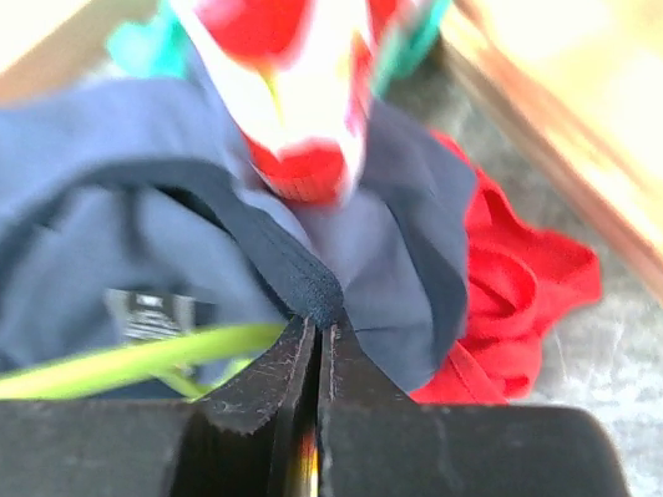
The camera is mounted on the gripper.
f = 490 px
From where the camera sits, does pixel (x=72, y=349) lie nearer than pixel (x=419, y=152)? No
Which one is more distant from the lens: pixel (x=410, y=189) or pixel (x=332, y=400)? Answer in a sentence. When pixel (x=410, y=189) and pixel (x=332, y=400) are compared by camera distance, the farther is pixel (x=410, y=189).
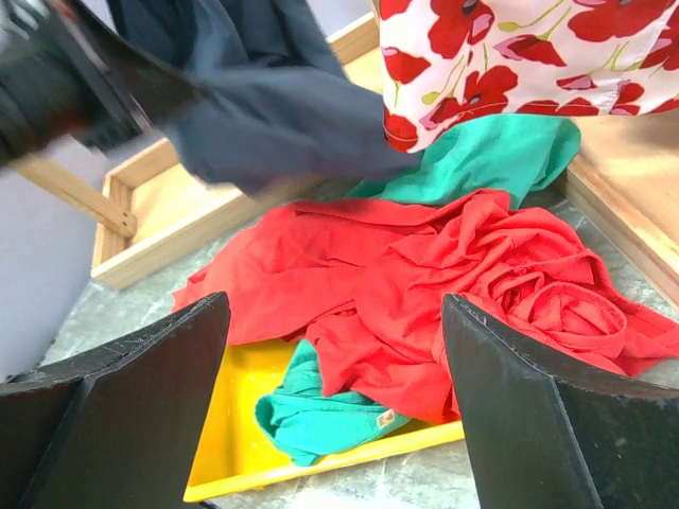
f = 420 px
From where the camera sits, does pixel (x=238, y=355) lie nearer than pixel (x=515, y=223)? No
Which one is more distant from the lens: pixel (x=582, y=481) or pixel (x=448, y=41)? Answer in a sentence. When pixel (x=582, y=481) and pixel (x=448, y=41) are compared by camera distance, the farther is pixel (x=448, y=41).
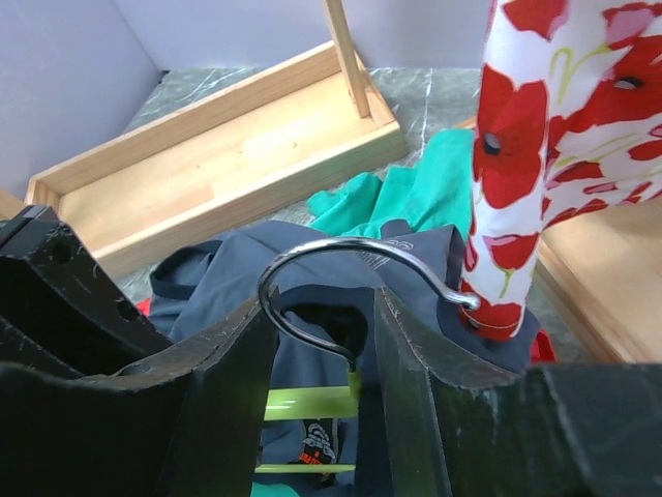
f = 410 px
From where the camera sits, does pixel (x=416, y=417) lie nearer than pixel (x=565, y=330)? Yes
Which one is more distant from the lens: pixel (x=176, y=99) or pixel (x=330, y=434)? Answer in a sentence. When pixel (x=176, y=99) and pixel (x=330, y=434) are compared by camera distance, the farther is pixel (x=176, y=99).
